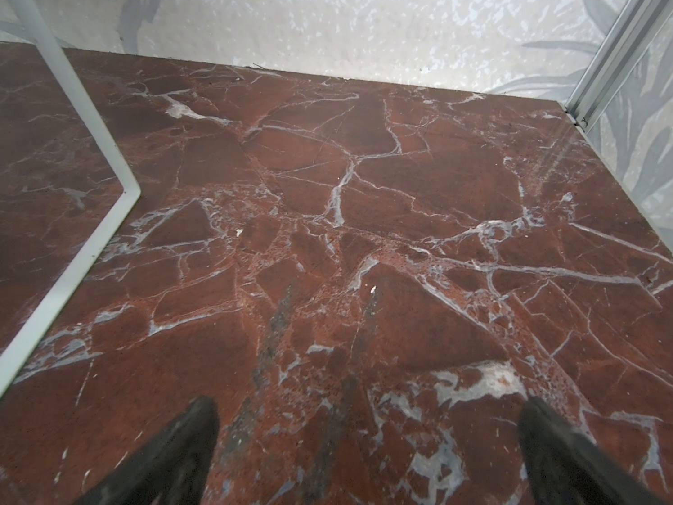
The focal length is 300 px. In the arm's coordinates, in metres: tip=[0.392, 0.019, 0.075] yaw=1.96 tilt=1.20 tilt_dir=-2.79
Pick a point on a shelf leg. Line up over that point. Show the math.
Shelf leg: at (80, 265)
Going straight down, the gripper lands at: (348, 451)
Error right in the picture ~ -0.167 m
Error up in the picture ~ 0.089 m
Picture right, in the arm's axes = (cos(yaw), sin(yaw)) = (cos(1.96), sin(1.96)) = (-0.379, 0.925)
Picture up, in the arm's axes = (-sin(yaw), cos(yaw)) = (-0.925, -0.379)
Move = error right * picture right + error up * picture up = -0.167 * (-0.379, 0.925) + 0.089 * (-0.925, -0.379) = (-0.019, -0.188) m
Goal = tip + move = (0.392, 0.019) + (-0.019, -0.188) = (0.373, -0.169) m
Distance to move = sqrt((-0.019)**2 + (-0.188)**2) = 0.189 m
Lined up already (within 0.02 m)? 0.189 >= 0.02, so no
